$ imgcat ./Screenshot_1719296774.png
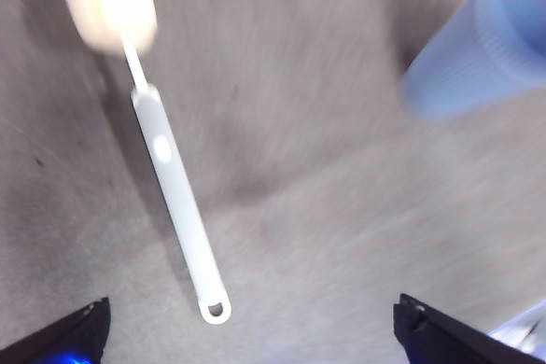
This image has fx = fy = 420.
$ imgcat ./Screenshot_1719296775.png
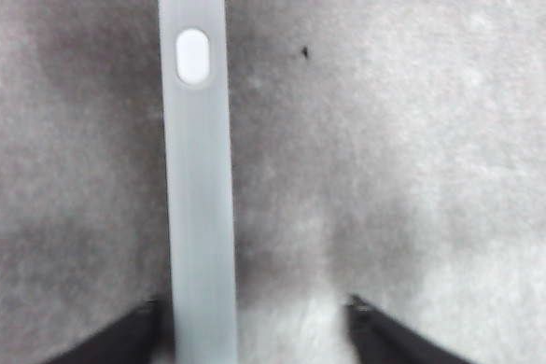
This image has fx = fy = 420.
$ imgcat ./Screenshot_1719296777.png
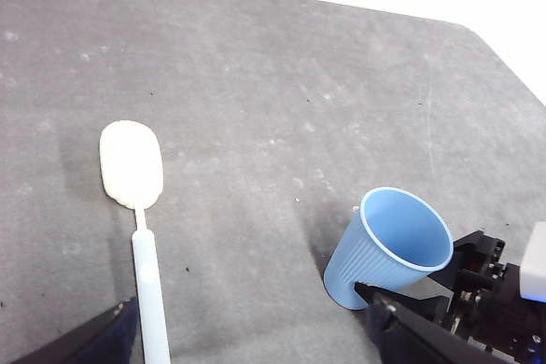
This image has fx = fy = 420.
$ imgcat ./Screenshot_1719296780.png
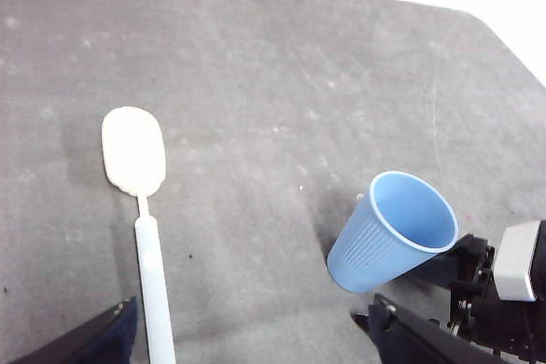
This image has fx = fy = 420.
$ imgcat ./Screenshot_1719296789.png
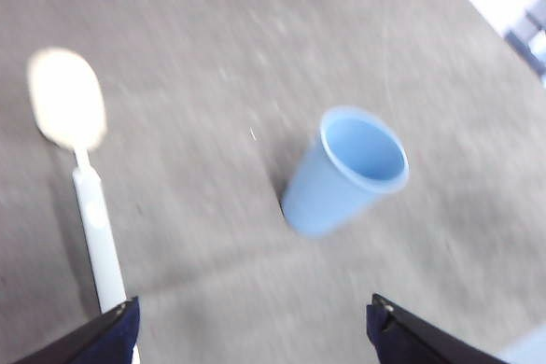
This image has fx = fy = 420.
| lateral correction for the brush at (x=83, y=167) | Left. |
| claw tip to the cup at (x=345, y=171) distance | 21.5 centimetres. |
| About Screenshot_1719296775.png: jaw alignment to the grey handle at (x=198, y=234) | Left 1.6 centimetres; up 2.6 centimetres. |
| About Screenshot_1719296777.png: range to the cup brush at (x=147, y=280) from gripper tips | 23.2 centimetres. |
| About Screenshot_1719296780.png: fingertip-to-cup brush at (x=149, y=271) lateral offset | Left 8.6 centimetres. |
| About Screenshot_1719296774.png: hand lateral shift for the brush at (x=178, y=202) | Left 5.1 centimetres. |
